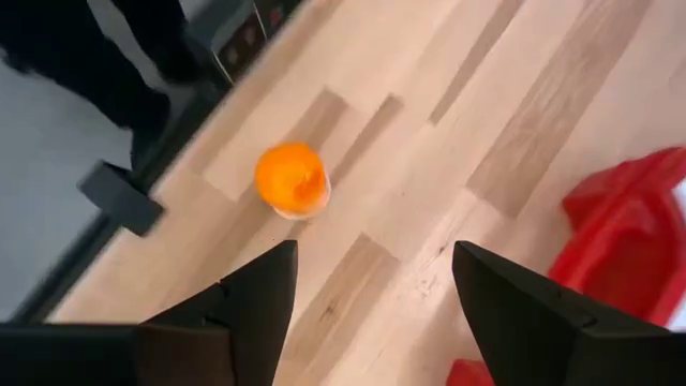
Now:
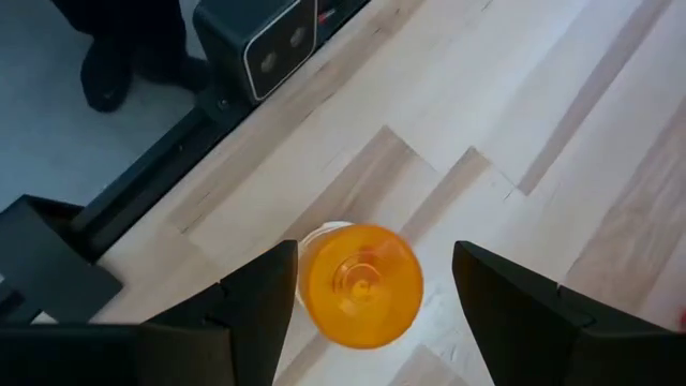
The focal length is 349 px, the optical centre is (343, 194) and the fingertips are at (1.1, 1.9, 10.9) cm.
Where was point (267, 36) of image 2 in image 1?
[227, 40]
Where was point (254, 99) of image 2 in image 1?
[229, 81]
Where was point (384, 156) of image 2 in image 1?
[326, 108]
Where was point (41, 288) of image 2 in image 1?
[119, 213]
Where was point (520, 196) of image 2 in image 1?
[430, 127]
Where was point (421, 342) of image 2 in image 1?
[360, 229]
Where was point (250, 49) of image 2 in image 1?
[218, 50]
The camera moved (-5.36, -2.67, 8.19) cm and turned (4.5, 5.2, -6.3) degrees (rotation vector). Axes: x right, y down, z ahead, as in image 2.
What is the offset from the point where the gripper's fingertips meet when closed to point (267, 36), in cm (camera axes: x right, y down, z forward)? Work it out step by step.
Match in image 1: (227, 40)
Lens distortion: small
Corrected for the turn = (227, 40) rotated by (-4.5, -5.2, 6.3) degrees = (212, 54)
Shift in x = 212 − 267 = -55 px
Pixels from centre = 212 − 343 = -131 px
Depth = (focal length × move right − pixels from centre × move ahead) / shift = (349 × (-5.36) − (-131) × 8.19) / (-55) = (-1870.64 − (-1072.89)) / (-55) = -797.75 / (-55) = 14.5 cm
Right of the camera = (x − centre x) × depth / focal length = (267 − 343) × 14.5 / 349 = -3.2 cm
Down from the camera = (y − centre y) × depth / focal length = (36 − 194) × 14.5 / 349 = -6.6 cm
From the fingertips = (right, down, depth) − fingertips = (-3.2, -6.6, 14.5) − (1.1, 1.9, 10.9) = (-4.3, -8.5, 3.6) cm
If I closed now, would that point be between the fingertips? no
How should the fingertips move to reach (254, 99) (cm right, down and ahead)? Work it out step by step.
Match in image 1: (229, 81)
Lens distortion: small
Corrected for the turn = (229, 81) rotated by (-4.5, -5.2, 6.3) degrees = (208, 94)
Shift in x = 208 − 254 = -46 px
Pixels from centre = 208 − 343 = -135 px
Depth = (focal length × move right − pixels from centre × move ahead) / shift = (349 × (-5.36) − (-135) × 8.19) / (-46) = (-1870.64 − (-1105.65)) / (-46) = -764.99 / (-46) = 16.6 cm
Right of the camera = (x − centre x) × depth / focal length = (254 − 343) × 16.6 / 349 = -4.2 cm
Down from the camera = (y − centre y) × depth / focal length = (99 − 194) × 16.6 / 349 = -4.5 cm
From the fingertips = (right, down, depth) − fingertips = (-4.2, -4.5, 16.6) − (1.1, 1.9, 10.9) = (-5.3, -6.4, 5.7) cm
If I closed now, would that point be between the fingertips? no
